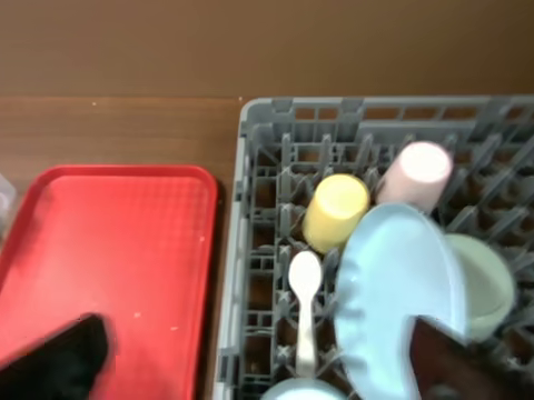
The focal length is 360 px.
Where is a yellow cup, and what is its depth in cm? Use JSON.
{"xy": [336, 210], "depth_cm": 38.1}
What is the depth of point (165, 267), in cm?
48.6
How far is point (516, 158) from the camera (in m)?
0.480
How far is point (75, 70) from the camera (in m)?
0.620
